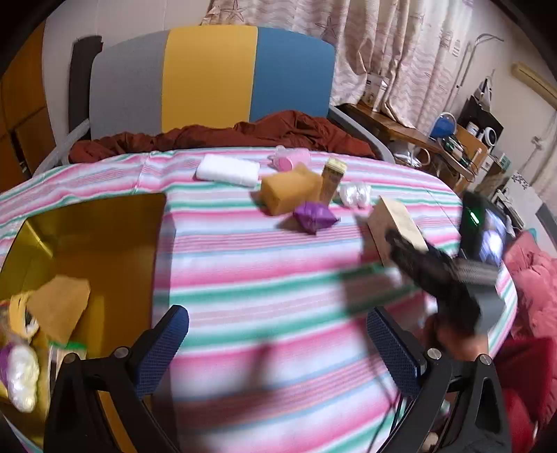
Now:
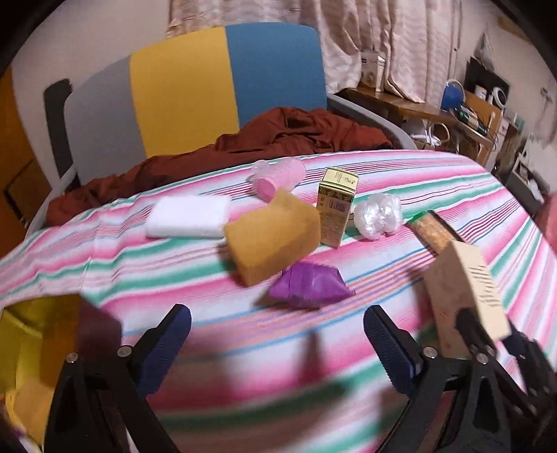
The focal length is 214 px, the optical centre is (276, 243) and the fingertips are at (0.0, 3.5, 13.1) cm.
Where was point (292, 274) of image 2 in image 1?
[306, 204]
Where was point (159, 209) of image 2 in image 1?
[208, 160]
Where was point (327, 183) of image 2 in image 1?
[329, 164]
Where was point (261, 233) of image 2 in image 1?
[288, 182]
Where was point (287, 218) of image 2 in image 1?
[302, 178]
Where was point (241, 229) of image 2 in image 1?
[275, 178]
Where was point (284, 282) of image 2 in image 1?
[301, 208]
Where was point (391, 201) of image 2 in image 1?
[365, 186]
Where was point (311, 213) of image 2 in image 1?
[318, 178]
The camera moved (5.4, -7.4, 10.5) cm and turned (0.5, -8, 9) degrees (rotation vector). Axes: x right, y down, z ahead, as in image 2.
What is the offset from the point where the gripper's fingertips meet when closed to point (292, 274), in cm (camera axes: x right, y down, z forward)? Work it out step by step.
Same point in image 1: (306, 204)
Lens distortion: small
Without the rotation = (306, 204) rotated by (-0.5, 8, -9) degrees = (330, 198)
Shift in y = 198 - 274 = -76 px
Pixels from centre = 198 - 243 = -45 px
Depth = (focal length * move down - pixels from centre * move ahead) / shift = (214 * (-7.4) - (-45) * 10.5) / (-76) = (-1583.6 - (-472.5)) / (-76) = -1111.1 / (-76) = 14.6 cm
Right of the camera = (x - centre x) * depth / focal length = (292 - 276) * 14.6 / 214 = 1.1 cm
Down from the camera = (y - centre y) * depth / focal length = (274 - 243) * 14.6 / 214 = 2.1 cm
Offset = (right, down, depth) - fingertips = (1.1, 2.1, 14.6) - (0.0, 3.5, 13.1) = (1.1, -1.4, 1.5) cm
Would closing now pinch that exact spot? no
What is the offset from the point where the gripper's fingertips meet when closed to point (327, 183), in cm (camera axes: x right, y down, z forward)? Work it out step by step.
Same point in image 1: (329, 164)
Lens distortion: too large to triangulate
Depth by eye: about 16.6 cm
Right of the camera: about 4.2 cm
Down from the camera: about -4.9 cm
Offset = (right, down, depth) - fingertips = (4.2, -4.9, 16.6) - (0.0, 3.5, 13.1) = (4.2, -8.4, 3.5) cm
Would closing now pinch that exact spot? no
